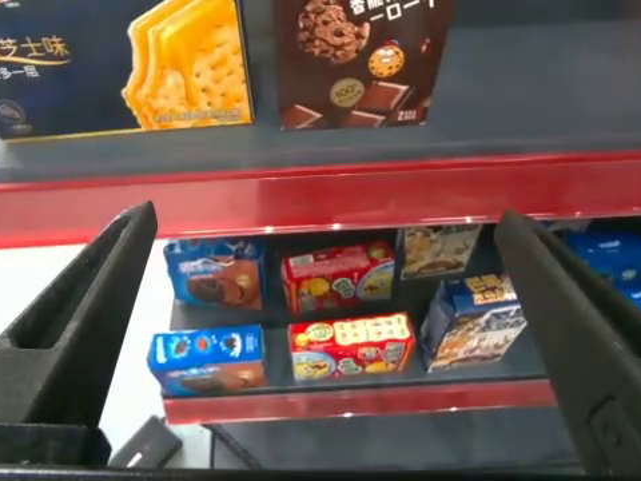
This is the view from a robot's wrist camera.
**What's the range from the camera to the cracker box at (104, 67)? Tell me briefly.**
The distance from the camera to the cracker box at (104, 67) is 24.1 cm.

